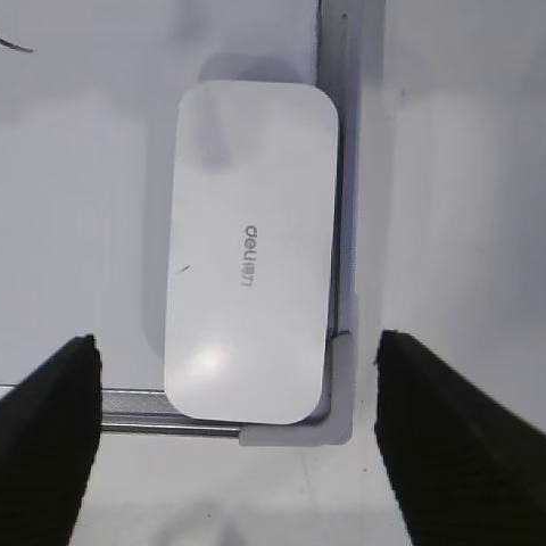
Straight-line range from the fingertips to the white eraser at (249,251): 9 cm.
